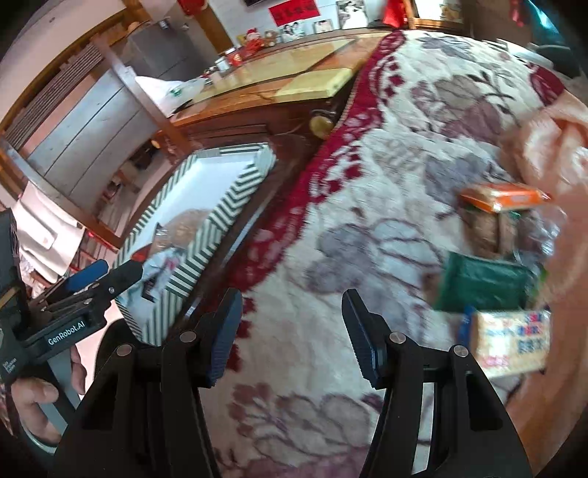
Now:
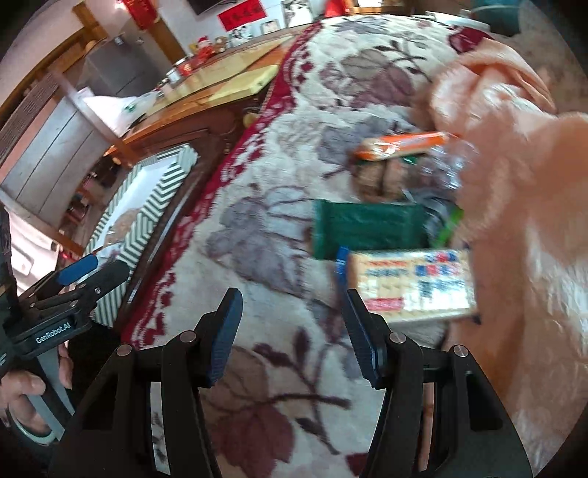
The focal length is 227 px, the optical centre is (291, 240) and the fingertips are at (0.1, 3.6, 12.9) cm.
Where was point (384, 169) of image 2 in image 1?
[498, 223]
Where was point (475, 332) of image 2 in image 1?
[539, 381]
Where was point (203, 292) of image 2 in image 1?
[296, 329]
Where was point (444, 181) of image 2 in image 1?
[544, 247]
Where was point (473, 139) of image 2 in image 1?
[564, 206]
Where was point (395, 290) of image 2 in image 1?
[502, 348]
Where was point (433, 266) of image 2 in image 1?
[528, 326]
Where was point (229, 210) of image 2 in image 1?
[328, 235]
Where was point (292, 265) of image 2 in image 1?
[415, 316]
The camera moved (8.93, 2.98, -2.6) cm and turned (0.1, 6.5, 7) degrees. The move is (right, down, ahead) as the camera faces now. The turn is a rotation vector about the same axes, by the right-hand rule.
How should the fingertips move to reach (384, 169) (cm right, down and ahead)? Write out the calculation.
In image 1: (498, 223)
Lens distortion: too large to triangulate
Depth by eye ~ 19.9 cm
Right of the camera ~ 9.0 cm
Down from the camera ~ -6.9 cm
From the fingertips = (right, down, depth) - fingertips = (9.0, -6.9, 19.9) - (0.1, 3.6, 12.9) = (8.9, -10.5, 7.0) cm
Is that point where the fingertips would close? no
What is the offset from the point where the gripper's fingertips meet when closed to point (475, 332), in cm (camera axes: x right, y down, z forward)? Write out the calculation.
In image 1: (539, 381)
Lens distortion: too large to triangulate
Depth by eye ~ 12.5 cm
Right of the camera ~ 14.7 cm
Down from the camera ~ 7.3 cm
From the fingertips = (right, down, depth) - fingertips = (14.7, 7.3, 12.5) - (0.1, 3.6, 12.9) = (14.6, 3.7, -0.4) cm
Is that point where the fingertips would close? no
